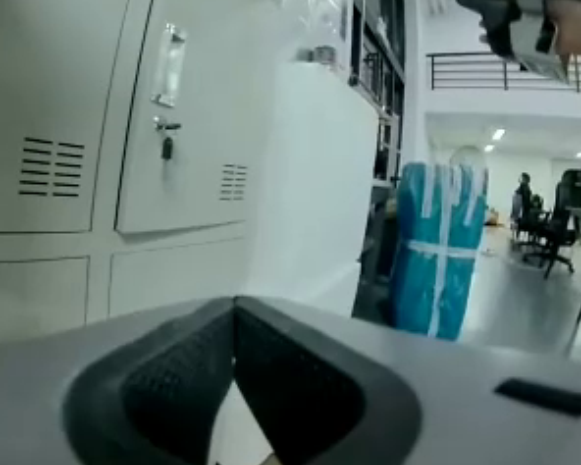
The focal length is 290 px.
<question>distance camera pixel (65, 61)
[A] 212mm
[B] 466mm</question>
<answer>[A]</answer>
<question>Depth reading at pixel (232, 328)?
[A] 175mm
[B] 425mm
[C] 112mm
[D] 273mm</question>
<answer>[C]</answer>
<question>What's the distance between pixel (65, 61) and pixel (175, 324)?
[A] 301mm
[B] 149mm
[C] 609mm</question>
<answer>[A]</answer>
<question>Less than 3000mm between the lens and pixel (434, 232)?
[A] Yes
[B] No</question>
<answer>[A]</answer>
<question>Using depth, how far is pixel (434, 232) from pixel (16, 0)?
[A] 819mm
[B] 1634mm</question>
<answer>[B]</answer>
<question>What's the camera's distance to pixel (315, 161)?
[A] 427mm
[B] 214mm
[C] 604mm
[D] 302mm</question>
<answer>[C]</answer>
<question>Camera-to-pixel (16, 0) range?
[A] 443mm
[B] 254mm
[C] 772mm
[D] 146mm</question>
<answer>[D]</answer>
<question>Distance, pixel (232, 328) to pixel (75, 136)?
[A] 280mm
[B] 715mm
[C] 175mm
[D] 447mm</question>
<answer>[A]</answer>
